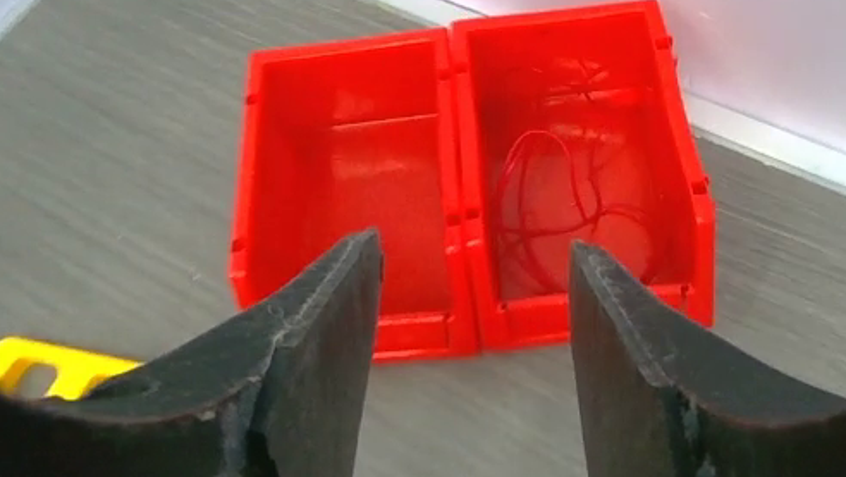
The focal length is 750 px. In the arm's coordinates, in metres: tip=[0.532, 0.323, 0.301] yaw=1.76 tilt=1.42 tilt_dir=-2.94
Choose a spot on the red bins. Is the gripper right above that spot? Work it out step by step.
Red bins: at (346, 157)
Spot straight below the gripper: (547, 473)
Offset right in the image: about -0.121 m
Offset up in the image: about 0.192 m
Image right, in the arm's axes = (cos(yaw), sin(yaw)) = (cos(1.76), sin(1.76)) = (-0.188, 0.982)
Image up, in the arm's axes = (-sin(yaw), cos(yaw)) = (-0.982, -0.188)
Move = offset right * image right + offset up * image up = -0.121 * (-0.188, 0.982) + 0.192 * (-0.982, -0.188) = (-0.166, -0.155) m
Goal = tip + move = (0.532, 0.323) + (-0.166, -0.155) = (0.366, 0.168) m
Length of the move = sqrt((-0.166)^2 + (-0.155)^2) = 0.227 m
Lined up (within 0.02 m)? 0.227 >= 0.02, so no
